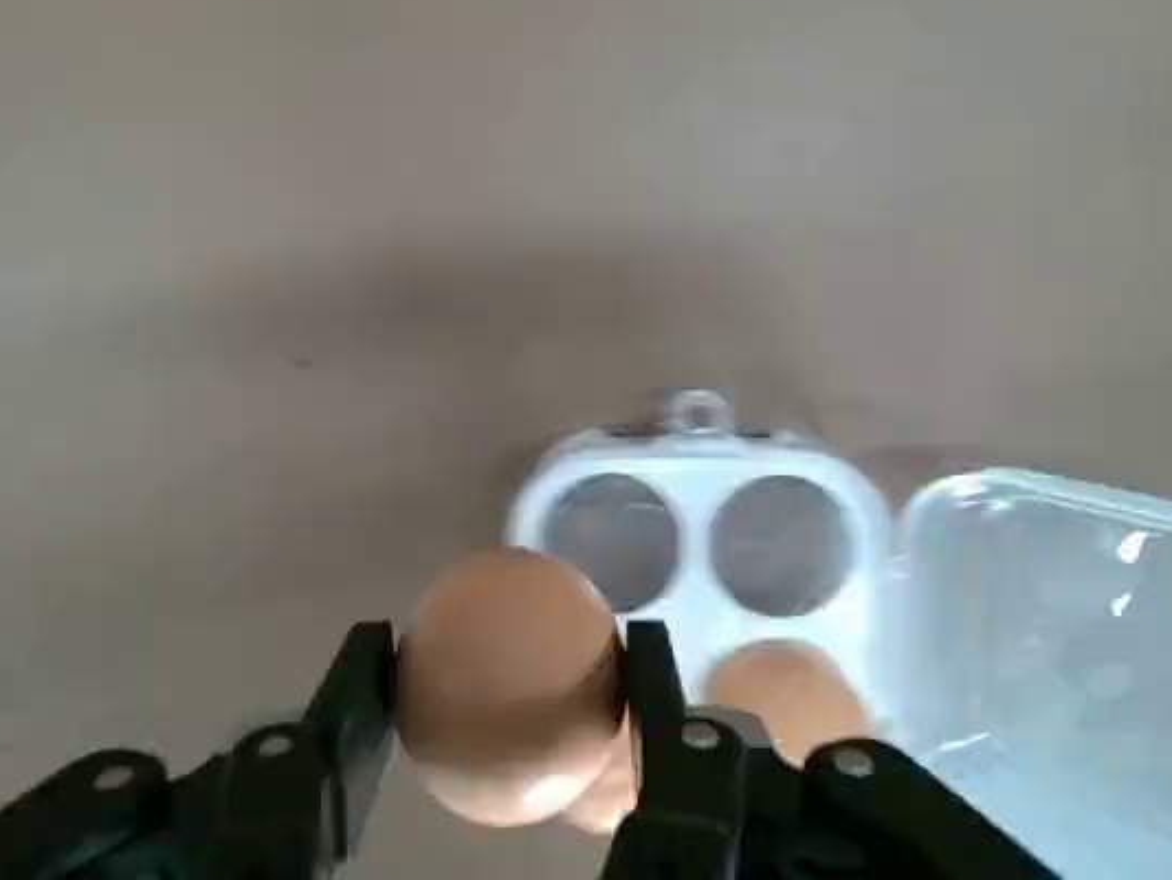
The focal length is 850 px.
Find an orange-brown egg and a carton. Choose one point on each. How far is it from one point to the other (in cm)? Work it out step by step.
Orange-brown egg: pixel (509, 669), depth ≈ 13.8 cm
Carton: pixel (735, 537), depth ≈ 23.5 cm
Offset in the image plane ≈ 5.7 cm
Depth offset = 23.5 - 13.8 = 9.7 cm
Straight-line distance = sqrt(offset in the image plane^2 + depth offset^2) = sqrt(5.7^2 + 9.7^2) = 11.3 cm
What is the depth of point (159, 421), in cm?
26.3
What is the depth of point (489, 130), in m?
0.246
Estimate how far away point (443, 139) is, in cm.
24.7
